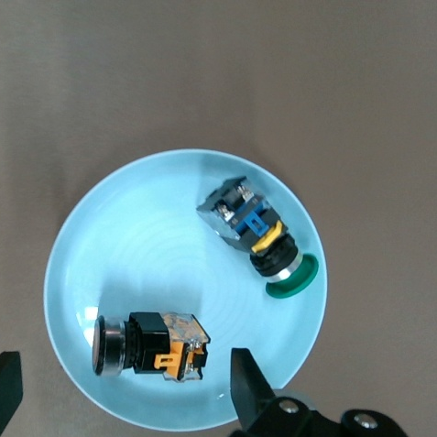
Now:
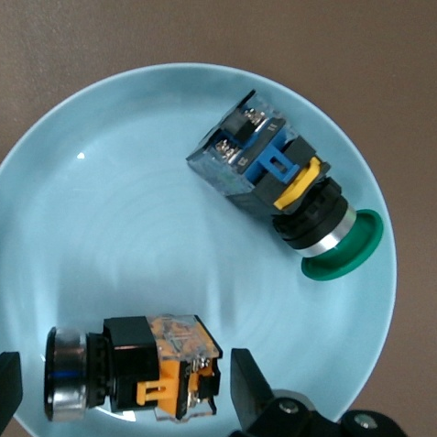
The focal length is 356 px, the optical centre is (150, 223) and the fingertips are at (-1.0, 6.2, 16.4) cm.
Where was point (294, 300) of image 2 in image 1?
[259, 310]
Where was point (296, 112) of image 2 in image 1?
[271, 186]
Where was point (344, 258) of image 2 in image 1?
[293, 285]
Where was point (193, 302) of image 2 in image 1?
[191, 305]
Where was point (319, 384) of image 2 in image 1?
[270, 366]
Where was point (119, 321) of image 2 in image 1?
[142, 314]
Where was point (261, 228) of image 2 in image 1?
[241, 259]
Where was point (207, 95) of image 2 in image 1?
[212, 167]
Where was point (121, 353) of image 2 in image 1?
[146, 335]
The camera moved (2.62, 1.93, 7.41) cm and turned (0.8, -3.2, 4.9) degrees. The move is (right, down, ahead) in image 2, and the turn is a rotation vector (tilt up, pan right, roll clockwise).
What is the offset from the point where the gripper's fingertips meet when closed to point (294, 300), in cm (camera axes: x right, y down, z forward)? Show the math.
In image 1: (259, 310)
Lens distortion: small
With the camera's turn undone = (259, 310) rotated by (-0.8, 3.2, -4.9) degrees = (289, 306)
Parallax in y = 306 - 300 = 6 px, too small to triangulate
Depth ~ 17.3 cm
Right of the camera = (x - centre x) * depth / focal length = (294 - 150) * 17.3 / 356 = 7.0 cm
Down from the camera = (y - centre y) * depth / focal length = (300 - 223) * 17.3 / 356 = 3.7 cm
Offset = (right, down, depth) - fingertips = (7.0, 3.7, 17.3) - (-1.0, 6.2, 16.4) = (8.0, -2.5, 0.9) cm
Between the fingers? no
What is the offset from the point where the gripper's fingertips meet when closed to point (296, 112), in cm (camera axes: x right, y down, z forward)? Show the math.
In image 1: (271, 186)
Lens distortion: small
With the camera's turn undone = (271, 186) rotated by (-0.8, 3.2, -4.9) degrees = (290, 179)
Parallax in y = 179 - 112 = 67 px
Pixels from centre = 179 - 223 = -44 px
Depth = (focal length * move down - pixels from centre * move ahead) / parallax = (356 * 1.93 - (-44) * 7.41) / 67 = (687.08 - (-326.04)) / 67 = 1013.12 / 67 = 15.1 cm
Right of the camera = (x - centre x) * depth / focal length = (296 - 150) * 15.1 / 356 = 6.2 cm
Down from the camera = (y - centre y) * depth / focal length = (112 - 223) * 15.1 / 356 = -4.7 cm
Offset = (right, down, depth) - fingertips = (6.2, -4.7, 15.1) - (-1.0, 6.2, 16.4) = (7.2, -10.9, -1.3) cm
Between the fingers? no
